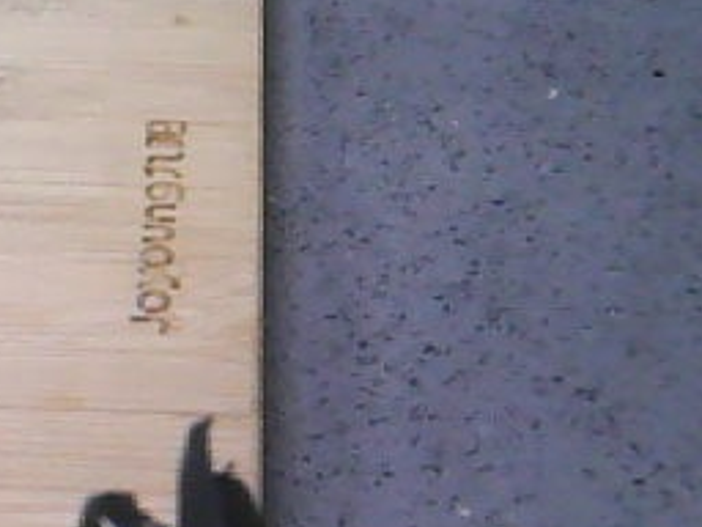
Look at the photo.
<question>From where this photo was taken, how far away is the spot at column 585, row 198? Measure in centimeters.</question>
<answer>36 centimeters or so.</answer>
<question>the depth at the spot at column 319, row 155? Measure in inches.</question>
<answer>Depth: 14 inches.</answer>
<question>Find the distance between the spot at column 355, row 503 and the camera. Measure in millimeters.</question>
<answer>Roughly 285 millimeters from the viewpoint.</answer>
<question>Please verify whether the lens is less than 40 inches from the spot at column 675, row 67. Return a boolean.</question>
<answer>true</answer>
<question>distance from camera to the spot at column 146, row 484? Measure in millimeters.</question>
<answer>Approximately 264 millimeters.</answer>
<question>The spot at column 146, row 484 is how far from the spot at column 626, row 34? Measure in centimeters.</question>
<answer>Approximately 22 centimeters.</answer>
